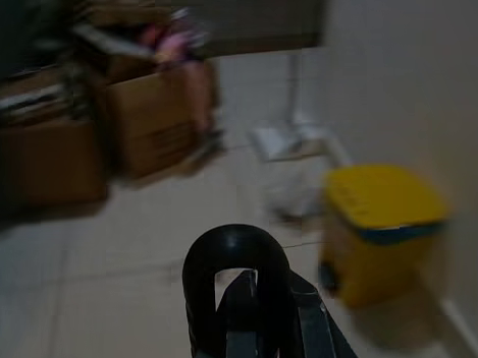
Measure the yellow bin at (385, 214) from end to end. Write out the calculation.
Actual span ≈ 31.4 cm
Edge pixels: (380, 301), (388, 165)
Apparent span = √((388 − 380)² + (301 − 165)²) = 136 px
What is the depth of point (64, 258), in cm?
108.9
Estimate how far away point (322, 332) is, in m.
0.074
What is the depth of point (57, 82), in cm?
109.4
